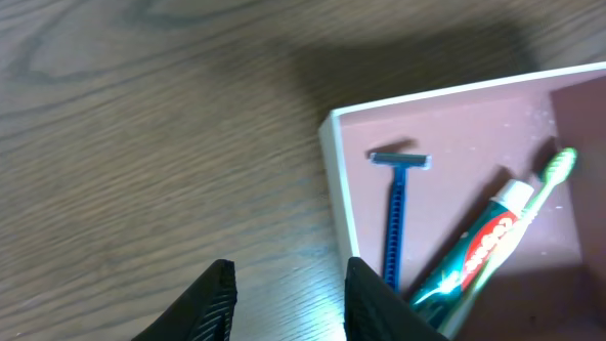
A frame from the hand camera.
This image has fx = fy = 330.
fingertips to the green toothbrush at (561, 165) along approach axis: 15.1 centimetres.
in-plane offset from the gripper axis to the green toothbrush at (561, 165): 21.3 centimetres to the right / 4.3 centimetres down.
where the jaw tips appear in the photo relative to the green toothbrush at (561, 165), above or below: Below.
